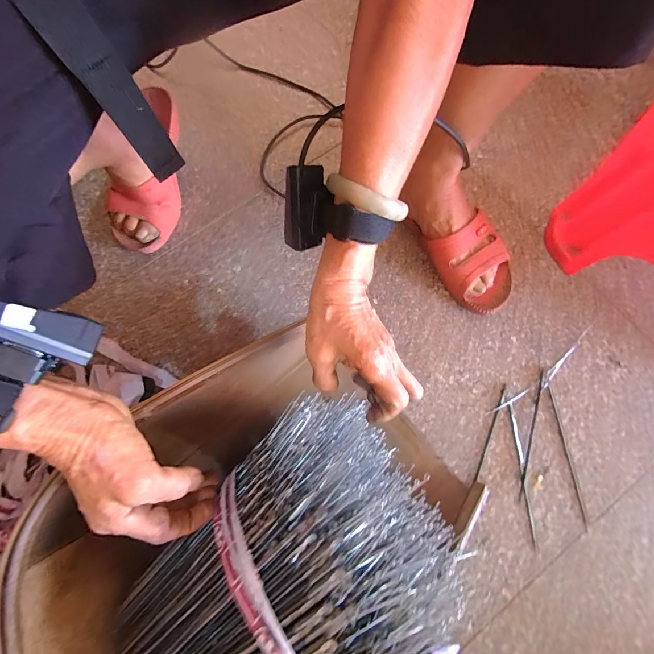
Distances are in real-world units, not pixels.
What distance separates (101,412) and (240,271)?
0.286 metres

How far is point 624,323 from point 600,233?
131 mm

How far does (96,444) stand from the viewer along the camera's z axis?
0.204m

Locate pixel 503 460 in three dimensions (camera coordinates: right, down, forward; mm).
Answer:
(217, 165, 401)

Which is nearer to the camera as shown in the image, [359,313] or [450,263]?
[359,313]

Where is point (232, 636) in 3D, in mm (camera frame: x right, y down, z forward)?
(-66, 215, 225)

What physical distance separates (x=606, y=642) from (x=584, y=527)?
0.368ft

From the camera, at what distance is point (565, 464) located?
0.400m

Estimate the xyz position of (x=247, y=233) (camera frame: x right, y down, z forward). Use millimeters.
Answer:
(-119, -140, 485)

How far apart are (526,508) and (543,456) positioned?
64 millimetres

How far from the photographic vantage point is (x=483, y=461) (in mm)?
402

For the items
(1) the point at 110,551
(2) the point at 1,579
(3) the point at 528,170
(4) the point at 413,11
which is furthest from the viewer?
(3) the point at 528,170

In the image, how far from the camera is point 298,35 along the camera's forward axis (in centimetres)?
59.5

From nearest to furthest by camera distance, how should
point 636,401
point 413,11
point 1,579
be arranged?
point 413,11
point 1,579
point 636,401

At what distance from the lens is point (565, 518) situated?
38.5 centimetres

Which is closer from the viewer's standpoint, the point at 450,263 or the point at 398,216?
the point at 398,216

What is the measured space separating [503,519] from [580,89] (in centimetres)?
68.1

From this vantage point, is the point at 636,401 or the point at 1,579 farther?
the point at 636,401

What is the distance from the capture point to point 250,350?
358 mm

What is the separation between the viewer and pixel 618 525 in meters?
0.384

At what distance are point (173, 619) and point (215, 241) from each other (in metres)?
0.420

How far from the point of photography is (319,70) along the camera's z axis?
570 millimetres

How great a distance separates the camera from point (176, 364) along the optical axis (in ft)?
1.426
